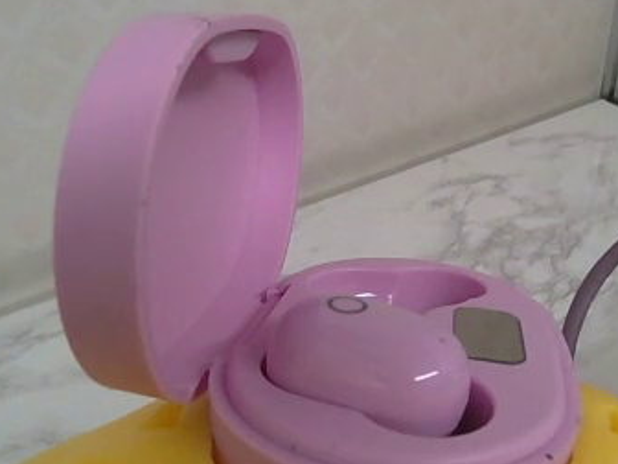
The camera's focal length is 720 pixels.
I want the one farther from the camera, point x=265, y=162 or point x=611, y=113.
Point x=611, y=113
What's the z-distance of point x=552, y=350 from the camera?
~81 millimetres
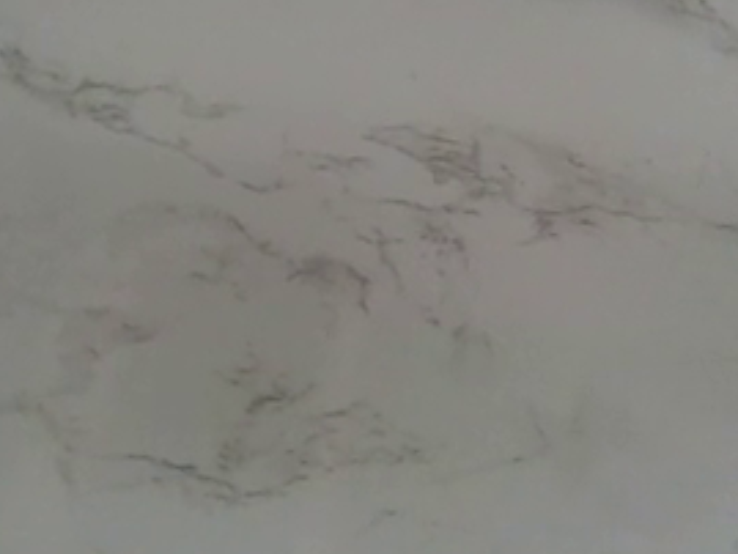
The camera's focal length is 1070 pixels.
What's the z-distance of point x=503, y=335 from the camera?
~324 millimetres
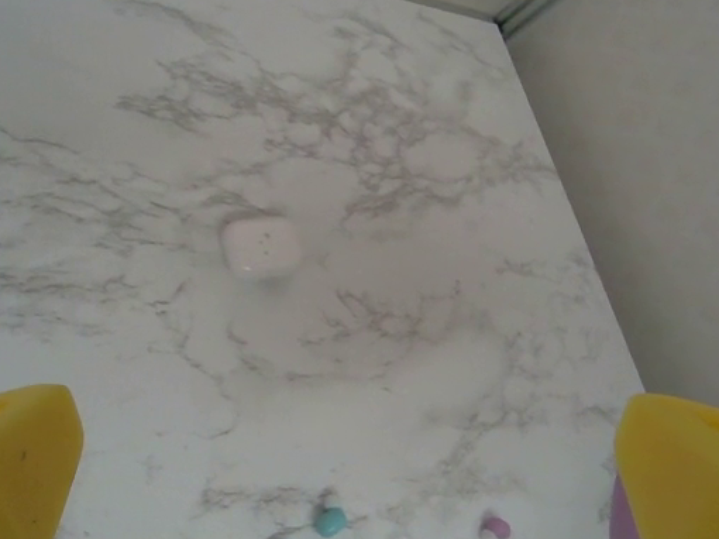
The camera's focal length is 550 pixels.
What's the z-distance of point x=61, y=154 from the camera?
~344 millimetres
